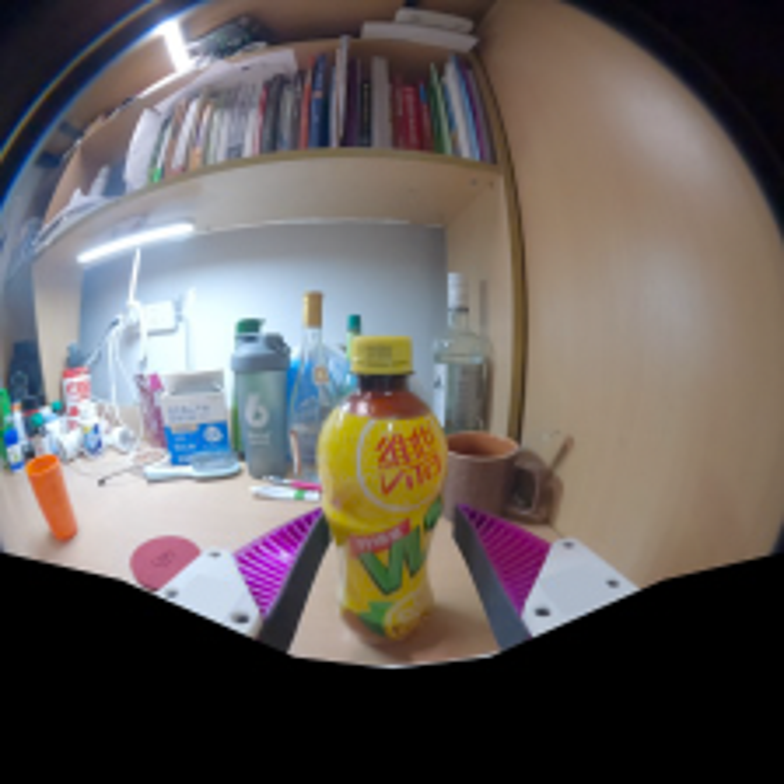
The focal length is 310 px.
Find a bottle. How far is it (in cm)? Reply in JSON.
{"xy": [383, 519], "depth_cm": 12.9}
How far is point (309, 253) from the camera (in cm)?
67.2
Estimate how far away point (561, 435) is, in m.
0.32
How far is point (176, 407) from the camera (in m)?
0.43
